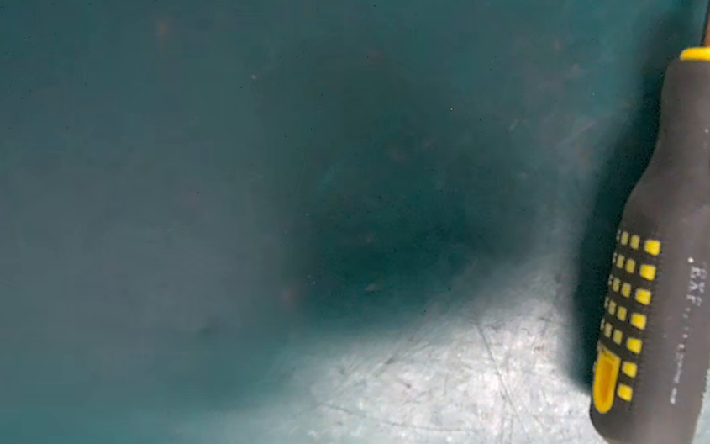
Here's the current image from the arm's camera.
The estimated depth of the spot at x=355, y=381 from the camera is 5.8 inches.
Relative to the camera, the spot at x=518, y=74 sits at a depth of 5.2 inches.
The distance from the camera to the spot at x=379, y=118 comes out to 5.4 inches.
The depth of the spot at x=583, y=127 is 5.3 inches.
